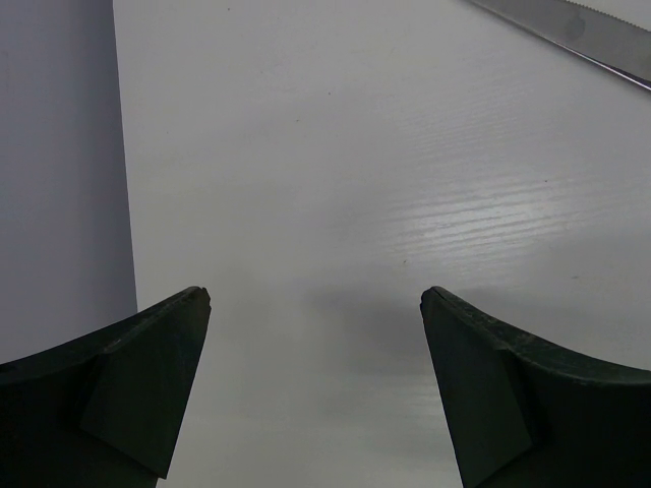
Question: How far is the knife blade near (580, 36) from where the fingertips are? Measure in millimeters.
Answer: 152

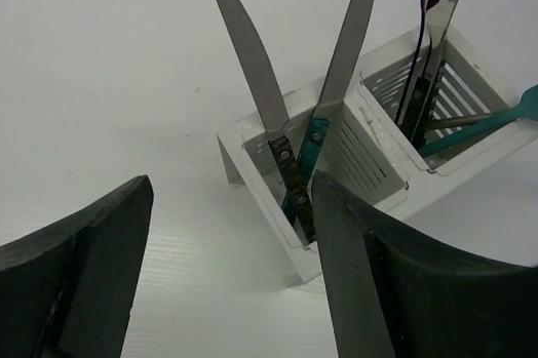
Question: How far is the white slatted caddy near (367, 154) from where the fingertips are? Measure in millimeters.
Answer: 155

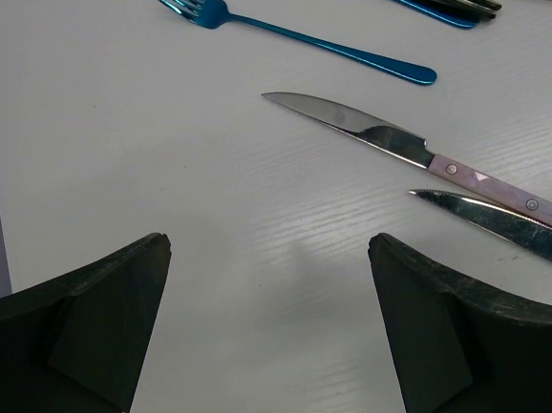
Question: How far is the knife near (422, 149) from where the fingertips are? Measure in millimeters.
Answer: 129

